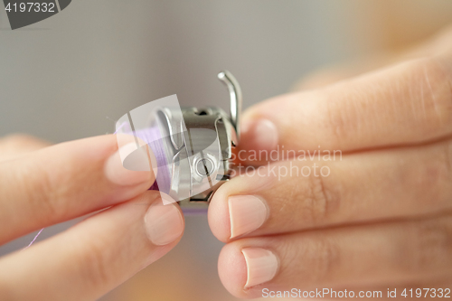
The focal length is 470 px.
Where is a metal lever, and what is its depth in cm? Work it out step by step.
Location: (233, 98)
Opposite edges: (227, 70), (238, 142)
Apparent size = √((238 - 227)² + (142 - 70)²) = 73 px
Physical size ≈ 1.6 cm
Distance from the camera = focal length · physical size / apparent size = 470 · 1.6 / 73 = 10.3 cm
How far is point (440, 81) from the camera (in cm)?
11.3
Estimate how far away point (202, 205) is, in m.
0.10
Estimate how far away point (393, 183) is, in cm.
11.1
